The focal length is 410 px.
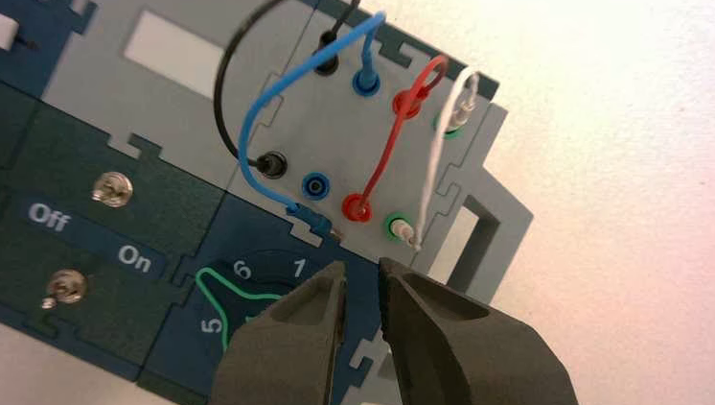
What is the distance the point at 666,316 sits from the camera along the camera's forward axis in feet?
1.041

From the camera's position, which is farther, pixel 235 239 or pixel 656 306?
pixel 656 306

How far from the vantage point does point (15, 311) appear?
0.629ft

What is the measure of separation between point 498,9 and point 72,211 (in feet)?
0.973

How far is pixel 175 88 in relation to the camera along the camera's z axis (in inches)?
7.62

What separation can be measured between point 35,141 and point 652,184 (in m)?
0.393

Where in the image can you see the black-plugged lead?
(219, 89)

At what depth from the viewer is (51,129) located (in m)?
0.188

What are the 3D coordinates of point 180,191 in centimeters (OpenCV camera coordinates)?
(-8.7, -0.5, 19.6)

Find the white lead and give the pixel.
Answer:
(436, 155)

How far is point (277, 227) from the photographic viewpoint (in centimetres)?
20.2

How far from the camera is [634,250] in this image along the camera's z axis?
1.024ft

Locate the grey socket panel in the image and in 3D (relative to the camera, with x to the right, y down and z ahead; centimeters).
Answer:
(285, 135), at (-3.6, -3.3, 19.9)

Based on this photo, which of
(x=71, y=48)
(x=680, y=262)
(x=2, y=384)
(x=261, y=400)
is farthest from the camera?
(x=680, y=262)

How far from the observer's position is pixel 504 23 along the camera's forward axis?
29.5cm

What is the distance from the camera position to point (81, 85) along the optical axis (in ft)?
0.620

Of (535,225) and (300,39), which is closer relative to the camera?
(300,39)

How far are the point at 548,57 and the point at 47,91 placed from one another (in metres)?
0.311

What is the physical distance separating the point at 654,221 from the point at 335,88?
10.46 inches

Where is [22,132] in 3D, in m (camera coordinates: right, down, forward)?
(-0.163, -0.034, 0.187)

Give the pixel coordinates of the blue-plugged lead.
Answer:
[269,92]
